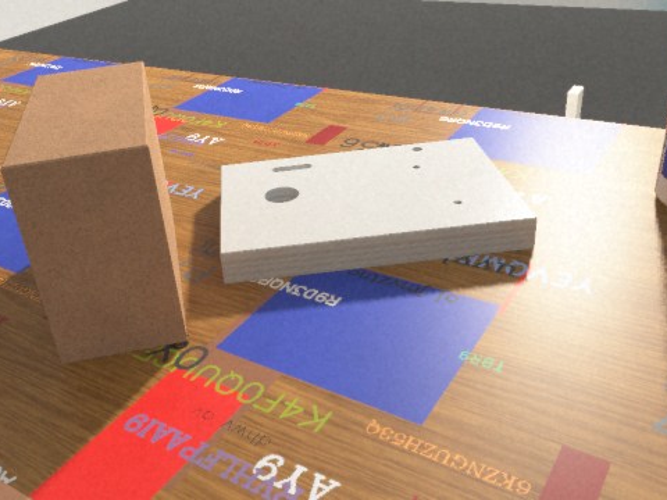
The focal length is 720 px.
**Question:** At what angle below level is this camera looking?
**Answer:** ~31°

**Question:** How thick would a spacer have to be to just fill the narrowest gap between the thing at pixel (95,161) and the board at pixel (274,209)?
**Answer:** ~22 mm

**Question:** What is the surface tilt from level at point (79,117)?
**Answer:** ~0°

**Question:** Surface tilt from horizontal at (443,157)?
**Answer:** ~0°

